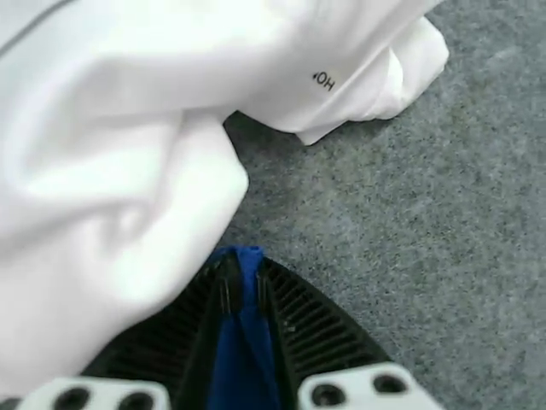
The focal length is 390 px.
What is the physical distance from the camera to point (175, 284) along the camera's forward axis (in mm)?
86

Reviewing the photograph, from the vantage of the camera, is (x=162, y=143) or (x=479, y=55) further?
(x=479, y=55)

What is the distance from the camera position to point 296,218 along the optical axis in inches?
5.48

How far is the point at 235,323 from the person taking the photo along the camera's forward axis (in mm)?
127

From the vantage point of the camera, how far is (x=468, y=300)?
15.2 cm

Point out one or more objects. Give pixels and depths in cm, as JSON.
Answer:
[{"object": "grey table", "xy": [409, 214], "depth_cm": 14.6}, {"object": "blue shirt", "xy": [241, 342], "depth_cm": 12.8}, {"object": "rumpled white cloth", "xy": [112, 154], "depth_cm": 7.5}]

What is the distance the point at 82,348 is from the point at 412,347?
119 mm

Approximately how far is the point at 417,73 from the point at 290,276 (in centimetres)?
7.9

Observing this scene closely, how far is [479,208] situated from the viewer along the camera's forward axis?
0.496ft

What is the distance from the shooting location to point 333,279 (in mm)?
143

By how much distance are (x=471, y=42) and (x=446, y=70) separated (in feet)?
0.049

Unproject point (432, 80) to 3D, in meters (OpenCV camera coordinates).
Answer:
(0.058, -0.041, 0.134)

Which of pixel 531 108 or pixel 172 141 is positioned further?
pixel 531 108

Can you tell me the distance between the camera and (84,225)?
74mm

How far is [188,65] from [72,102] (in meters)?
0.022

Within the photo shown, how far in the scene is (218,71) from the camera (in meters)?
0.080

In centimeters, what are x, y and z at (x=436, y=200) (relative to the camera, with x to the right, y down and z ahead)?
(6.5, 0.0, 14.8)
